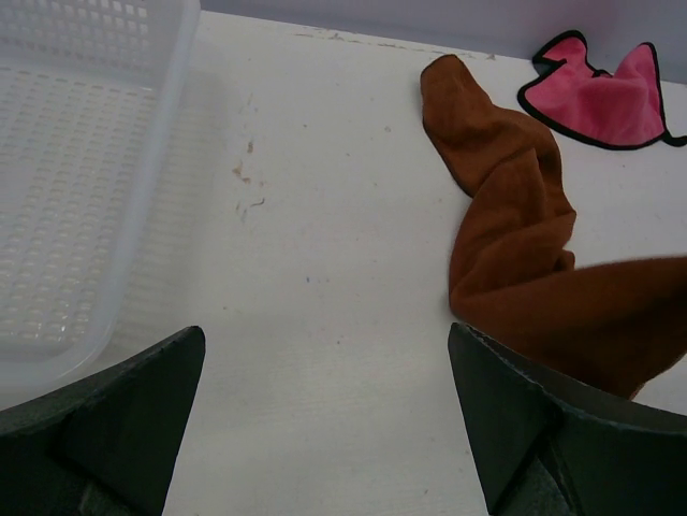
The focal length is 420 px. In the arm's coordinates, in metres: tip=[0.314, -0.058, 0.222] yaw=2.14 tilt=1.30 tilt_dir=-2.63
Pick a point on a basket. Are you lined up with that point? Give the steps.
Basket: at (93, 69)
Where the gripper would land, going straight down: (277, 404)
Offset right in the image ~ -0.205 m
Offset up in the image ~ 0.305 m
Image right, in the arm's axes = (cos(yaw), sin(yaw)) = (cos(2.14), sin(2.14)) = (-0.539, 0.842)
Image up, in the arm's axes = (-sin(yaw), cos(yaw)) = (-0.842, -0.539)
Move = offset right * image right + offset up * image up = -0.205 * (-0.539, 0.842) + 0.305 * (-0.842, -0.539) = (-0.146, -0.337) m
Target = tip + move = (0.314, -0.058) + (-0.146, -0.337) = (0.168, -0.395) m
Distance to move = sqrt((-0.146)**2 + (-0.337)**2) = 0.367 m
Lined up (within 0.02 m)? 0.367 >= 0.02, so no
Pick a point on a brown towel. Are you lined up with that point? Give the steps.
Brown towel: at (561, 328)
Where the gripper would land, going straight down: (277, 404)
Offset right in the image ~ 0.224 m
Offset up in the image ~ 0.059 m
Image right, in the arm's axes = (cos(yaw), sin(yaw)) = (cos(2.14), sin(2.14)) = (-0.539, 0.842)
Image up, in the arm's axes = (-sin(yaw), cos(yaw)) = (-0.842, -0.539)
Move = offset right * image right + offset up * image up = 0.224 * (-0.539, 0.842) + 0.059 * (-0.842, -0.539) = (-0.170, 0.157) m
Target = tip + move = (0.314, -0.058) + (-0.170, 0.157) = (0.144, 0.099) m
Distance to move = sqrt((-0.170)**2 + 0.157**2) = 0.231 m
Lined up (within 0.02 m)? 0.231 >= 0.02, so no
